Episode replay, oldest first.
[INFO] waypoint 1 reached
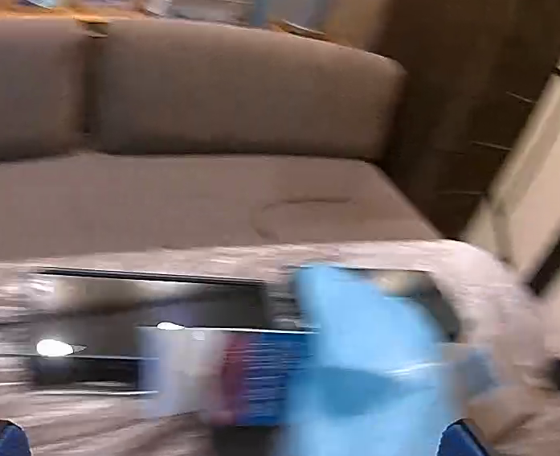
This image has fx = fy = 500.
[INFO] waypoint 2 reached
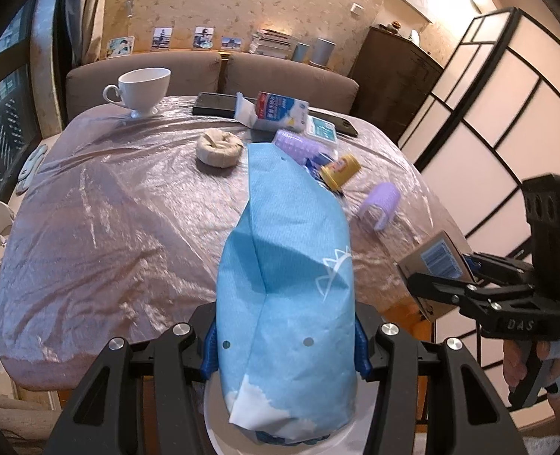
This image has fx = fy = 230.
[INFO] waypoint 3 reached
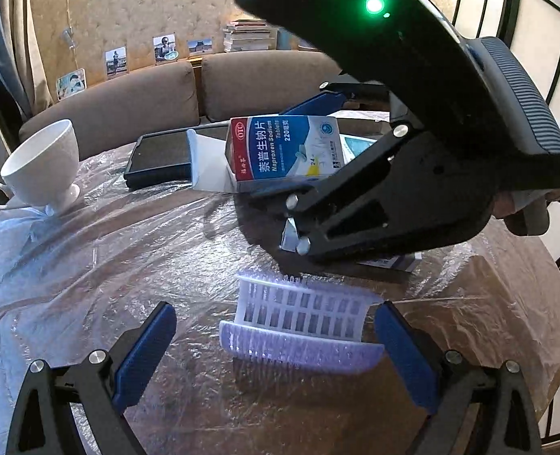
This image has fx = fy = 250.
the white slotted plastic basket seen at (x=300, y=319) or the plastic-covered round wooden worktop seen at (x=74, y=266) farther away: the plastic-covered round wooden worktop
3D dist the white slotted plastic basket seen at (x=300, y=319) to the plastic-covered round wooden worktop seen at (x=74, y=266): 164 millimetres
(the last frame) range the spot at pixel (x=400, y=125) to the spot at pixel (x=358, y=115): 264 millimetres
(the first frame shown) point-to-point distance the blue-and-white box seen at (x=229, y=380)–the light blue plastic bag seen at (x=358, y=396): 60 millimetres
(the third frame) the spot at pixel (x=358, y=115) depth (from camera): 317 millimetres
